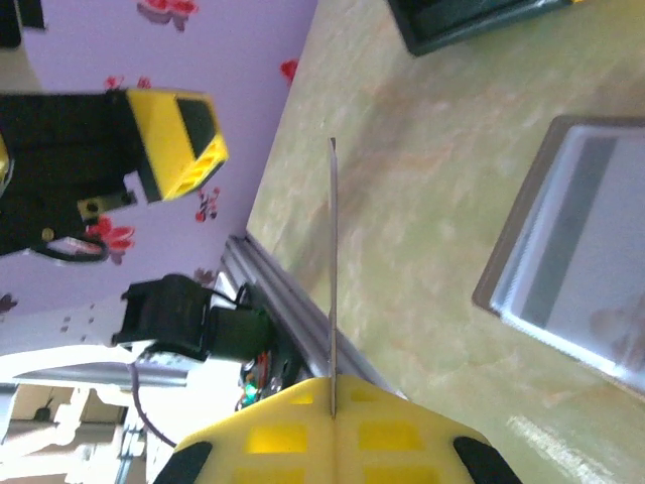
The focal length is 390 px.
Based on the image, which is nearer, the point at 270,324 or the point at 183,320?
the point at 183,320

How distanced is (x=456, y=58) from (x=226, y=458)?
0.975ft

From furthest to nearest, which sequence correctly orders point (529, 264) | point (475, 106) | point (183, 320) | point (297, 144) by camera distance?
1. point (297, 144)
2. point (183, 320)
3. point (475, 106)
4. point (529, 264)

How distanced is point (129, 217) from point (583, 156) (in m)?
0.669

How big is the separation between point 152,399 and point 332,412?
118.2 centimetres

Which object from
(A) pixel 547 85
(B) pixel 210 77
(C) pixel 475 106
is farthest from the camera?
(B) pixel 210 77

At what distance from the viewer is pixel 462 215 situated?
24.2 cm

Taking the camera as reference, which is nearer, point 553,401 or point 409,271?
point 553,401

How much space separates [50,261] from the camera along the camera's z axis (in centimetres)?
63.8

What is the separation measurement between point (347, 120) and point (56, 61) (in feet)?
1.541

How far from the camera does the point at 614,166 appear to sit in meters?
0.159

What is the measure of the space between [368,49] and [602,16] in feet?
0.839

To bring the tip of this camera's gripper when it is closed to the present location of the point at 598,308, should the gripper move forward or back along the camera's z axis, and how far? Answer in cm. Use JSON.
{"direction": "forward", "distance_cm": 5.9}

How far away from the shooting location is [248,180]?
2.388ft

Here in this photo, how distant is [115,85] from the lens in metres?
0.610

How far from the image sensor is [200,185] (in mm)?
216

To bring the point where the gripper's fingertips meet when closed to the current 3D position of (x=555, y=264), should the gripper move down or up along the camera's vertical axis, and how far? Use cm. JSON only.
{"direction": "up", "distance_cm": 2.7}

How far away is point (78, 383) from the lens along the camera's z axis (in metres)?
0.692

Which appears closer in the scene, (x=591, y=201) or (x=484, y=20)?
(x=591, y=201)

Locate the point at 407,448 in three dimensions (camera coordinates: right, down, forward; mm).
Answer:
(15, 37, 70)

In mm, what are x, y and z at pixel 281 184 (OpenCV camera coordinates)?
(-61, -82, 552)

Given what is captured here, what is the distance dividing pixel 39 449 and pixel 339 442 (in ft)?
4.486

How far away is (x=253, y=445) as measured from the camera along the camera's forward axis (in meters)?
0.069

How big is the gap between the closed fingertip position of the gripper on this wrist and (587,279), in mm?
125

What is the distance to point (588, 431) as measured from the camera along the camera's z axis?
6.09 inches

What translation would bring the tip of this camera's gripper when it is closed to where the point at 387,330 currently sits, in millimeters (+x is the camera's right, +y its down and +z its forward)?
(42, 25, 185)

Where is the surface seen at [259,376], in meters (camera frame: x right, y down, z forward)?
(-0.073, 0.149, 0.436)
